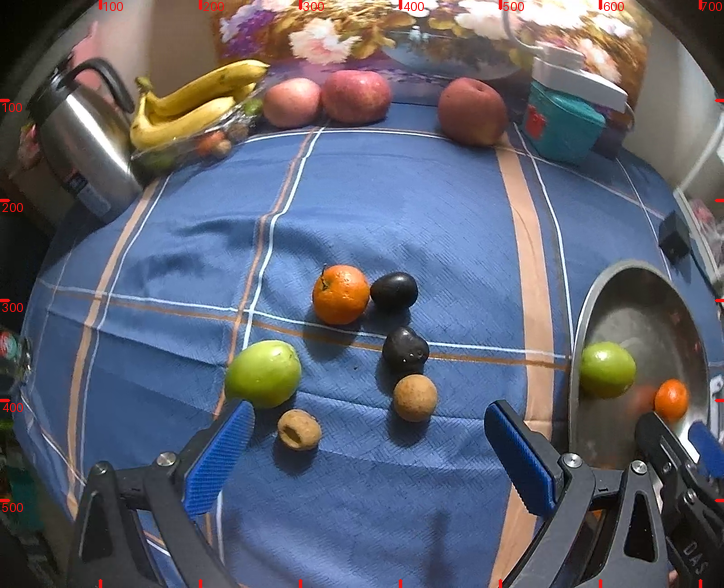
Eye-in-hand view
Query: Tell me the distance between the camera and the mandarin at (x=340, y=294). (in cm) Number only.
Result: 16.0
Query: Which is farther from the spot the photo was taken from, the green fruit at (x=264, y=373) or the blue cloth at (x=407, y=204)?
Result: blue cloth
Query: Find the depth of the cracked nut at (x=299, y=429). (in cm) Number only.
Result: 14.1
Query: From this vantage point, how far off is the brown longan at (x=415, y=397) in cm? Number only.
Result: 14.4
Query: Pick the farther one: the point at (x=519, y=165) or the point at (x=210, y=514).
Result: point at (x=519, y=165)
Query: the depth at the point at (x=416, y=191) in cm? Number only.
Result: 21.6
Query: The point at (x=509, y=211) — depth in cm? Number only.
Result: 20.4
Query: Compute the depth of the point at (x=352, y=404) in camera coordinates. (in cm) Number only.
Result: 16.6
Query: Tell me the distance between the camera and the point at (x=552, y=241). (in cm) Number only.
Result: 19.2
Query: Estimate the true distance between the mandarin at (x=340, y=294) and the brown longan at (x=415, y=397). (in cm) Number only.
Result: 7.2
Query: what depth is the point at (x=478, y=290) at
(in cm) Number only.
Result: 18.2
